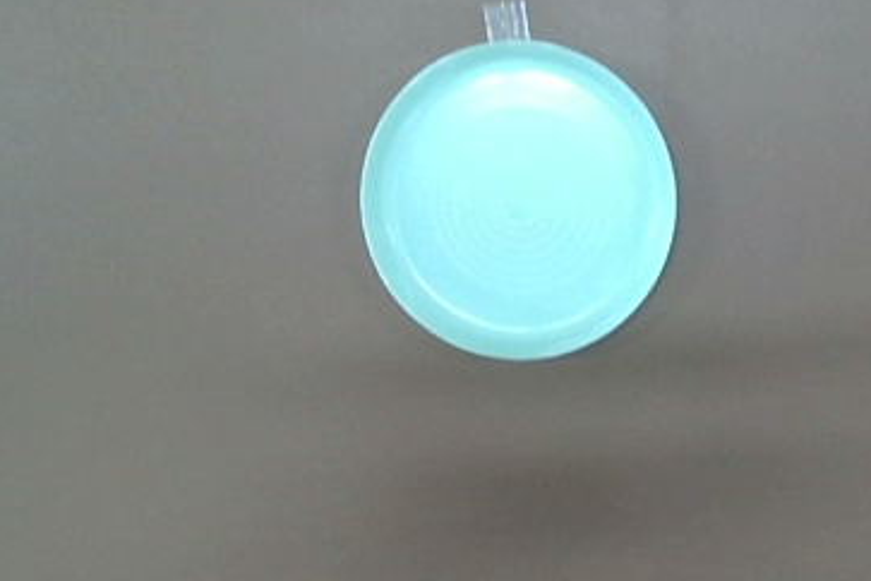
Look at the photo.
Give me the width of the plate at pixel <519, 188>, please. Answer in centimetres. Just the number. 18.7
